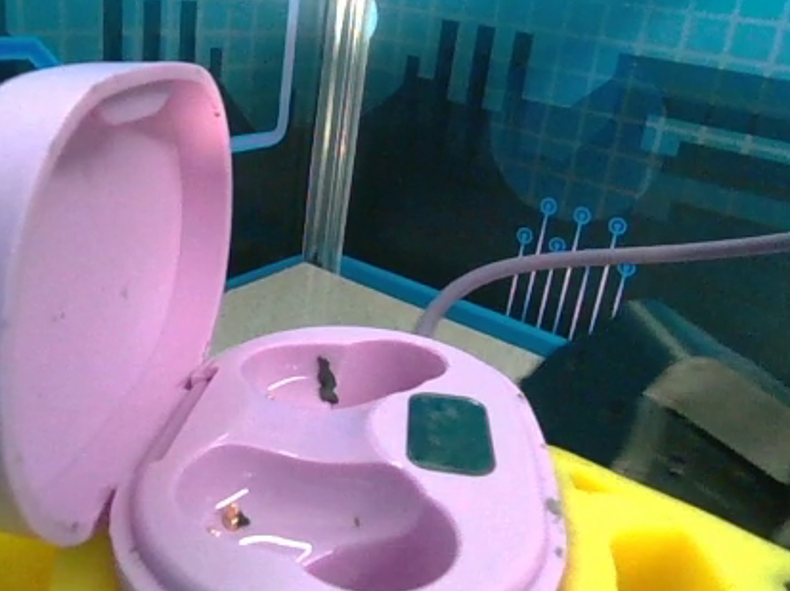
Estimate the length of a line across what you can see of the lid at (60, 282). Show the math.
True size ≈ 3.7 cm
Opposite edges: (1, 528), (114, 63)
Size in pixels = √((114 - 1)² + (528 - 63)²) = 479 px
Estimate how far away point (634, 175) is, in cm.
72.4
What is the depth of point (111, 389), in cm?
7.6
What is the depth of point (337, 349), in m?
0.094
